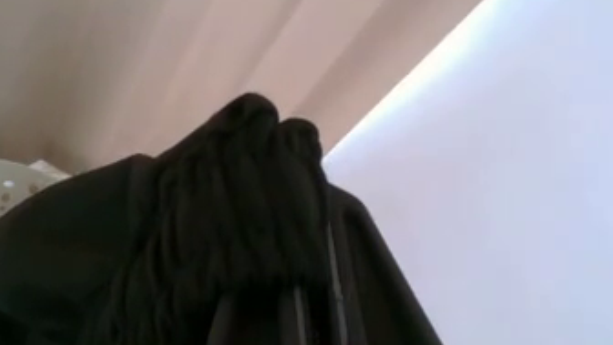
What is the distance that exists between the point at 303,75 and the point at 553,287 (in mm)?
462

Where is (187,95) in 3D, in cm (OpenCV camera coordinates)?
(-18.0, -11.4, 89.1)

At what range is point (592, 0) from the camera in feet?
2.291

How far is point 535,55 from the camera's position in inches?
29.43

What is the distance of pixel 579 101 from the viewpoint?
67.1 centimetres

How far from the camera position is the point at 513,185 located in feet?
2.339

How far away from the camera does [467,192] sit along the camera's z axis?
77.9cm

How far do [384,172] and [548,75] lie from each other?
1.007ft

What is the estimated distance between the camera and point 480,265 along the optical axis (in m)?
0.718

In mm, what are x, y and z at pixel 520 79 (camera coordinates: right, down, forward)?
(260, -112, 758)

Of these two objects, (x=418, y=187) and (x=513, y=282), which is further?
(x=418, y=187)

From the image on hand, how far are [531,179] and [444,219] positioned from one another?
14.2 centimetres

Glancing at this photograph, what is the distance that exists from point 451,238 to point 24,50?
62.3cm

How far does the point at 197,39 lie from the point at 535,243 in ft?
1.611

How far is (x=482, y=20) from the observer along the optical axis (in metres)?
0.840

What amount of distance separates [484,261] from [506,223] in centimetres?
5.2

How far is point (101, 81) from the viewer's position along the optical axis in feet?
2.800

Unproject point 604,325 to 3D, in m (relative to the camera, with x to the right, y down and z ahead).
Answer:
(0.274, 0.142, 0.555)

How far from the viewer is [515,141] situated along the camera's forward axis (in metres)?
0.733
